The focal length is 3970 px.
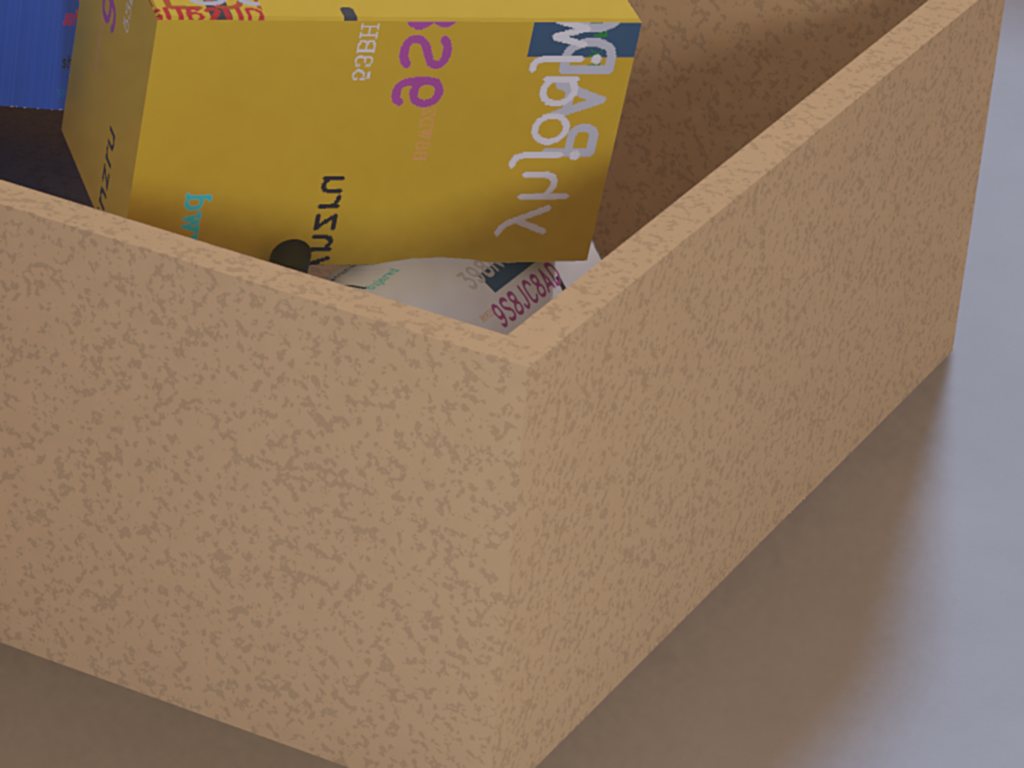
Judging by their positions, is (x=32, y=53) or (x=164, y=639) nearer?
(x=164, y=639)

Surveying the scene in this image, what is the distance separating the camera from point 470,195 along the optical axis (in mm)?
1041

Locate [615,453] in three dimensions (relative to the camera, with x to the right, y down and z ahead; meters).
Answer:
(0.025, 0.017, 0.950)

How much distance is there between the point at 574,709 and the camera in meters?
0.97

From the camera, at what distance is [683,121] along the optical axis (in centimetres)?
118.2

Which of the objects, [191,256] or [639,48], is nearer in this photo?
[191,256]

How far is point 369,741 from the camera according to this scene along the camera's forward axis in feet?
3.11

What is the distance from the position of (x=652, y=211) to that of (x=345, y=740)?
29.5cm

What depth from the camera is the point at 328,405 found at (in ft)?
3.00

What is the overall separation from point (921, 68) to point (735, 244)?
0.12 m

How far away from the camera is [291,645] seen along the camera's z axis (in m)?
0.95

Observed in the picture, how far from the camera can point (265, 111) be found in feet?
3.30

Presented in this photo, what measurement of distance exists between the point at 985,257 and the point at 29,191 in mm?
397

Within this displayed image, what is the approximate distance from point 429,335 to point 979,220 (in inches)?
16.13

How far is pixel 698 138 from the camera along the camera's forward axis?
46.51 inches

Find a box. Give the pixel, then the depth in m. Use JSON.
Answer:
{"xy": [353, 122], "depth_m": 1.016}

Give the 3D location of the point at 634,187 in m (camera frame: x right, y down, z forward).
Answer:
(0.037, -0.059, 1.198)

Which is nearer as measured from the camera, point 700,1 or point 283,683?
point 283,683
